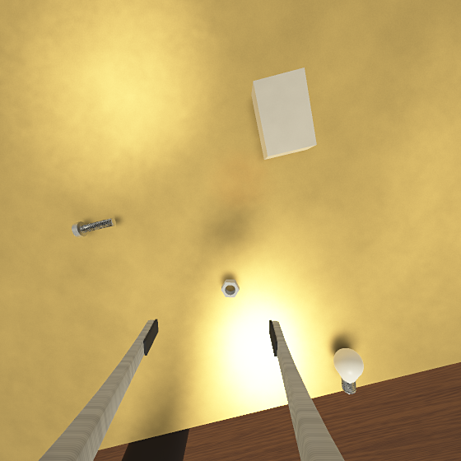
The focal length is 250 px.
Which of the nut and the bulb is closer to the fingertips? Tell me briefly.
Looks like the nut.
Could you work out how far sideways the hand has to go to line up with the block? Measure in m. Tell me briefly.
Something like 0.051 m to the right.
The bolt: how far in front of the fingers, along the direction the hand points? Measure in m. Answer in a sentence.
The bolt is 0.103 m ahead.
